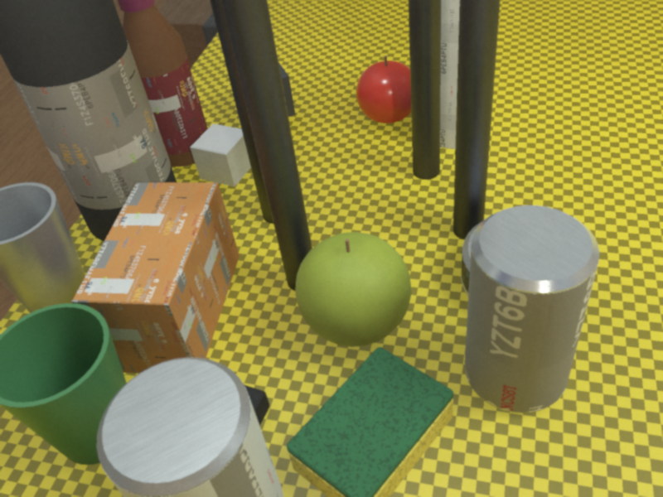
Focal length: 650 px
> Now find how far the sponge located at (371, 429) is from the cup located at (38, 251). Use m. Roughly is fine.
0.26 metres
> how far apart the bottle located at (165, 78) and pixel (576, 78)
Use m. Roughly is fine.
0.41 metres
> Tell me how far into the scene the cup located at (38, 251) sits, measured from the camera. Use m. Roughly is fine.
0.45 metres
